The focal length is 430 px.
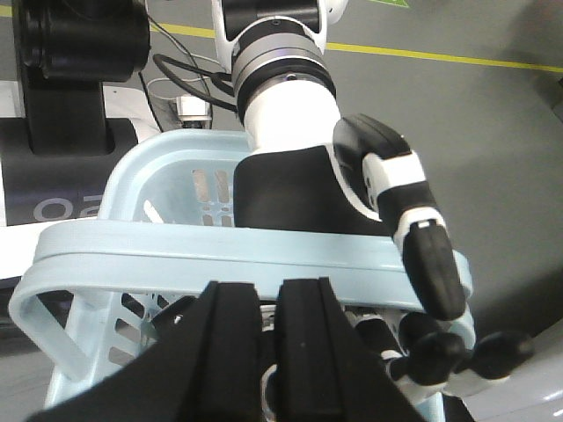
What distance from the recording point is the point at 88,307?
28.2 cm

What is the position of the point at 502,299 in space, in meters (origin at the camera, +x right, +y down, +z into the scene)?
(0.823, 0.384, 1.538)

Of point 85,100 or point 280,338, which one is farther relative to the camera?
point 85,100

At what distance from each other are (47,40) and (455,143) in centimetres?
194.0

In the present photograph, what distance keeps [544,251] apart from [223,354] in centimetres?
207.5

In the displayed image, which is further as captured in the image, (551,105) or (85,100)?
(551,105)

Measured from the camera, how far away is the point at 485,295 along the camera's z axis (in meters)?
1.512

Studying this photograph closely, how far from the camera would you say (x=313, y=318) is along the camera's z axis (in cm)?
9.7

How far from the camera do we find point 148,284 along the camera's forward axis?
17.1 cm

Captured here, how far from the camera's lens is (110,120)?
0.773 metres

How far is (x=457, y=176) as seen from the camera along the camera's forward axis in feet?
6.247

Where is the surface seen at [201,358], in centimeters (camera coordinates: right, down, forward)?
(-1.2, 3.1, 8.0)

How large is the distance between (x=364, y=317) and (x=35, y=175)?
64.2 centimetres

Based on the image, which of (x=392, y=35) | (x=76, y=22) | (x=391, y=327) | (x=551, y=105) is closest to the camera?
(x=391, y=327)

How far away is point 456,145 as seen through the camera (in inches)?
81.03

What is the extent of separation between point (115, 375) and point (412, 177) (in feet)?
0.331

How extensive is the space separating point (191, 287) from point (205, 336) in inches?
3.32

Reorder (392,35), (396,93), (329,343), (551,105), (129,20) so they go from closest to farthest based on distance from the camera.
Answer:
1. (329,343)
2. (129,20)
3. (396,93)
4. (392,35)
5. (551,105)

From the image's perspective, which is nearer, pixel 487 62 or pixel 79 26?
pixel 79 26

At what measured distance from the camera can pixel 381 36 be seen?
2.451 meters

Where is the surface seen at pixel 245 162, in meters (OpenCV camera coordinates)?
(-0.011, -0.014, 0.212)

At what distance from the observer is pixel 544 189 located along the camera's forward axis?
2116 mm

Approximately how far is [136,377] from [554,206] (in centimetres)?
242.3
